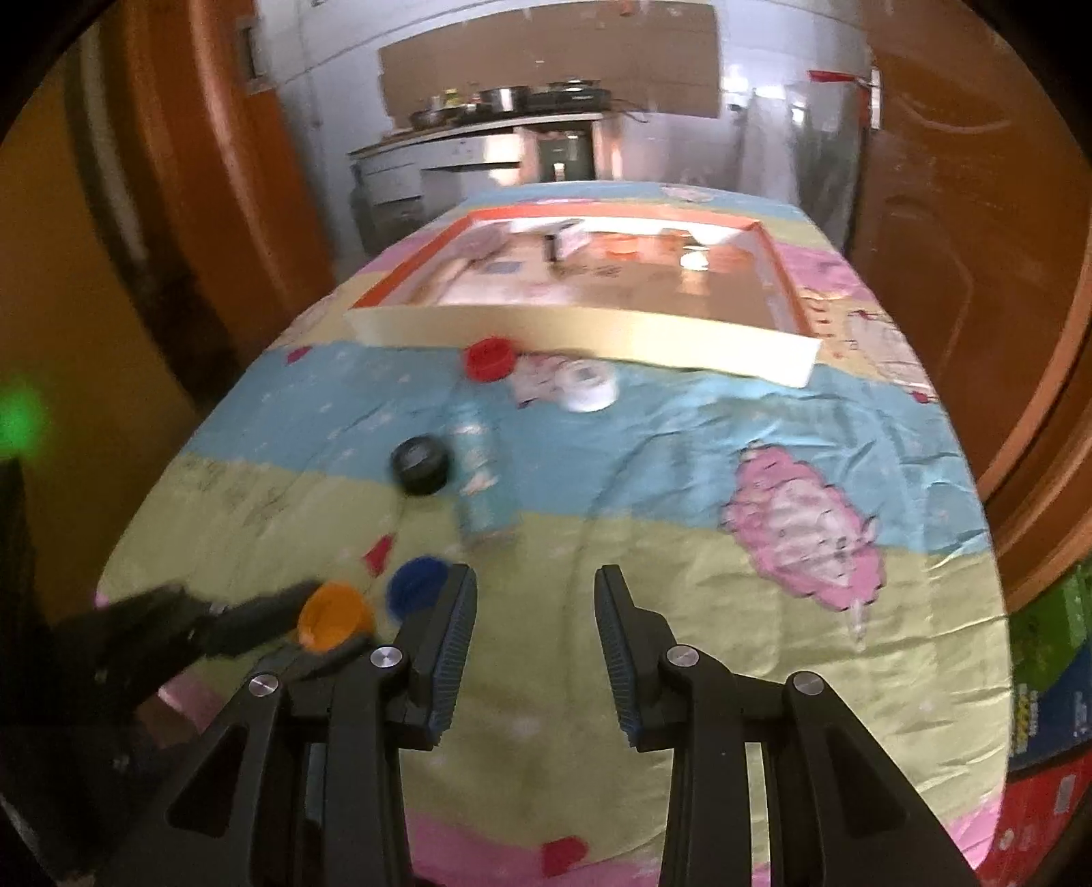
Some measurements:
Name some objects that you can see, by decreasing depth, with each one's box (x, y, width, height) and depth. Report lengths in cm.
1. metal cooking pot: [410, 106, 51, 24]; 136.9 cm
2. red bottle cap: [463, 337, 54, 46]; 24.0 cm
3. black bottle cap: [390, 435, 60, 61]; 18.5 cm
4. light blue bottle: [448, 398, 71, 147]; 16.6 cm
5. blue bottle cap: [386, 556, 64, 65]; 14.9 cm

